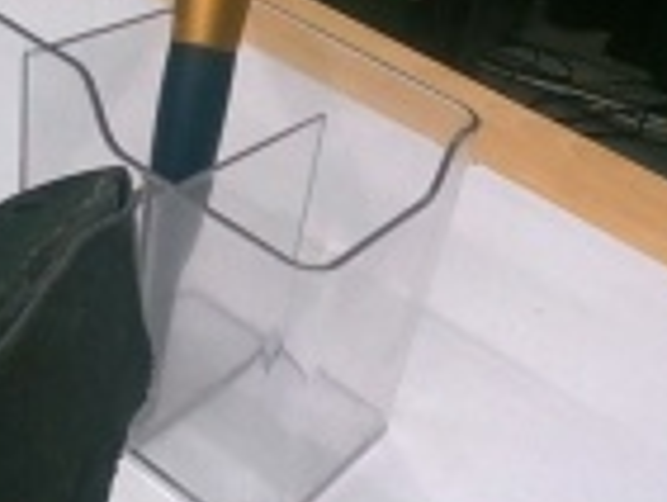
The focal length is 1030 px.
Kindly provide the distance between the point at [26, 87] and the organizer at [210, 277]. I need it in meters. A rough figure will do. It's about 0.06 m.
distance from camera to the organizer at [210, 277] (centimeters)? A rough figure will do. The camera is 22 cm from the organizer at [210, 277].
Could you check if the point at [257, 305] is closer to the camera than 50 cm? Yes
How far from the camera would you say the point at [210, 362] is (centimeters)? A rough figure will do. It's roughly 24 cm from the lens.
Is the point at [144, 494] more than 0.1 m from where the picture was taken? Yes
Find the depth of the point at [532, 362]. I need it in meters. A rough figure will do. It's roughly 0.33 m from the lens.
